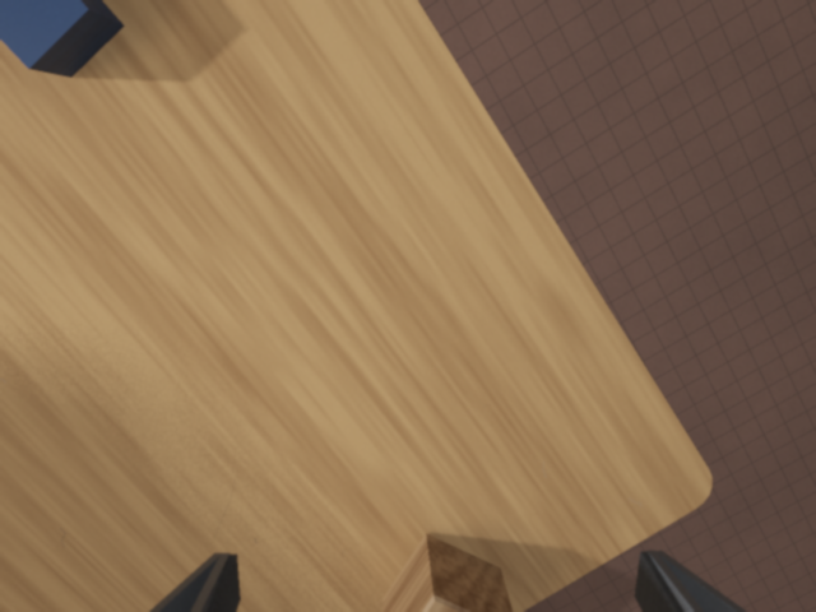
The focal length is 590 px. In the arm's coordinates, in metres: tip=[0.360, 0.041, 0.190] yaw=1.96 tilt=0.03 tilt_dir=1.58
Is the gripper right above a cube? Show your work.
Cube: pixel (56, 32)
Where the gripper would land: (408, 353)
Offset right in the image ~ -0.120 m
Offset up in the image ~ 0.125 m
Image right, in the arm's axes = (cos(yaw), sin(yaw)) = (cos(1.96), sin(1.96)) = (-0.379, 0.925)
Image up, in the arm's axes = (-sin(yaw), cos(yaw)) = (-0.925, -0.379)
Move = offset right * image right + offset up * image up = -0.120 * (-0.379, 0.925) + 0.125 * (-0.925, -0.379) = (-0.070, -0.158) m
Goal = tip + move = (0.360, 0.041) + (-0.070, -0.158) = (0.290, -0.117) m
Distance to move = sqrt((-0.070)**2 + (-0.158)**2) = 0.173 m
Lined up (within 0.02 m)? 0.173 >= 0.02, so no
